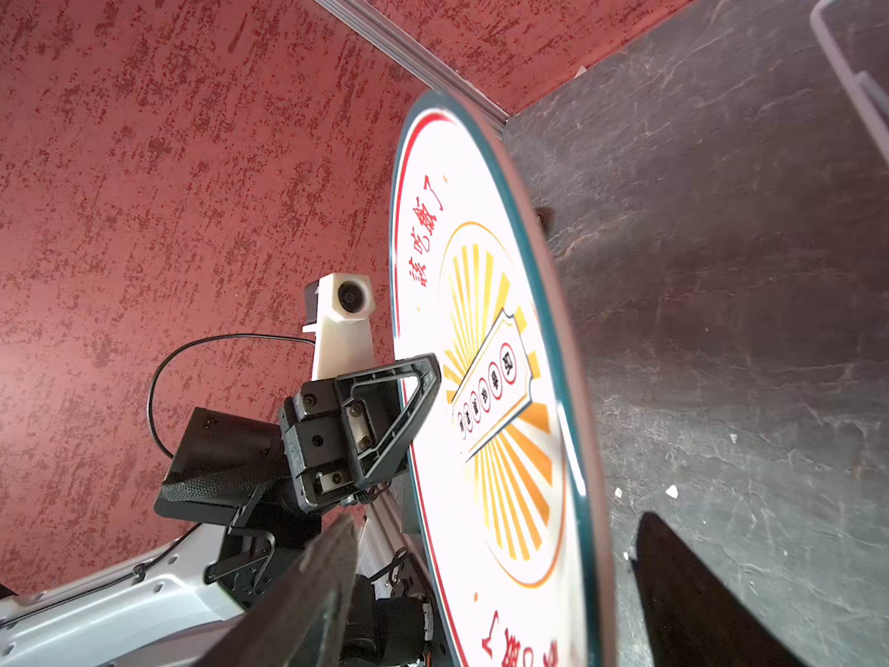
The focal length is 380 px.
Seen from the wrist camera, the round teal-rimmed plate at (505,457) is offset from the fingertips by 0.3 inches to the right.
